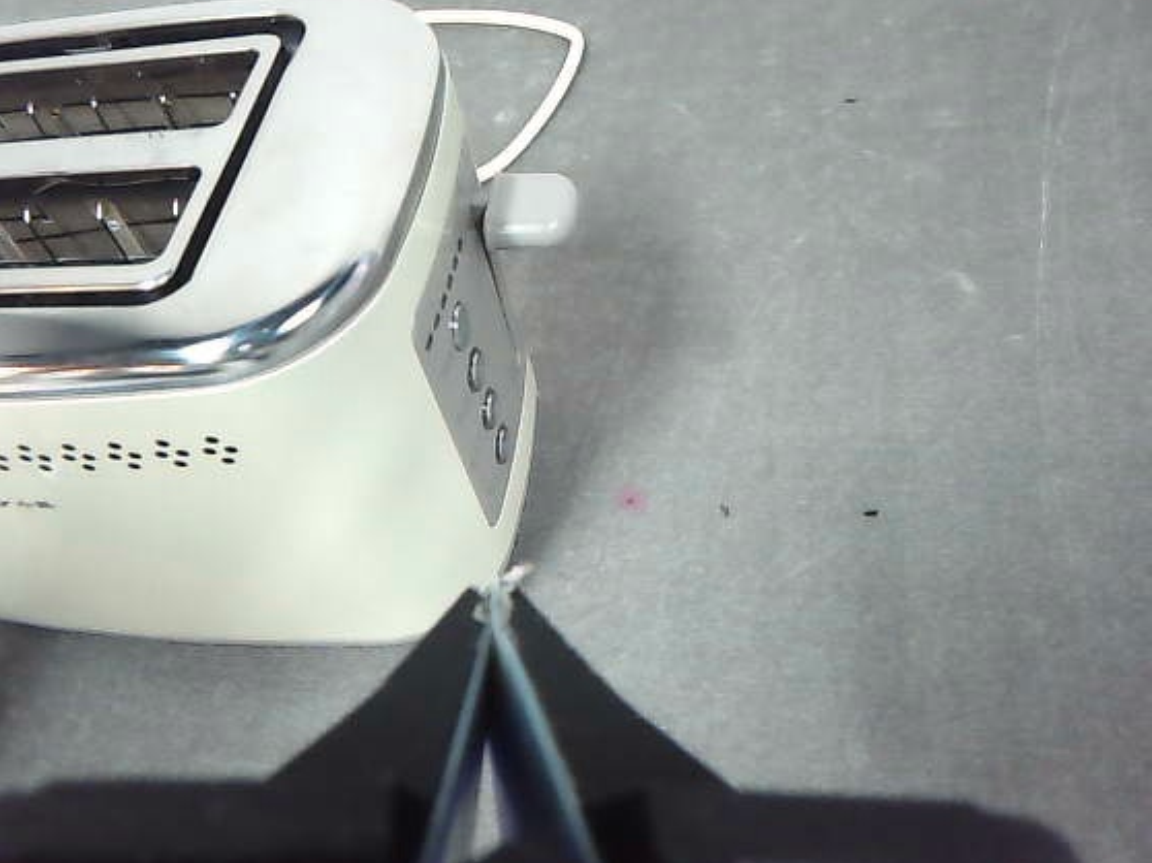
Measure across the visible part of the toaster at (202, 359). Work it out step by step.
True span ≈ 21.8 cm
Endpoints: (202, 5), (202, 641)
Span in pixels = 641 - 5 = 636 px
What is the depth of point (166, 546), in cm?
28.1
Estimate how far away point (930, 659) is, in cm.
31.5
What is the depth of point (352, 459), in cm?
24.9
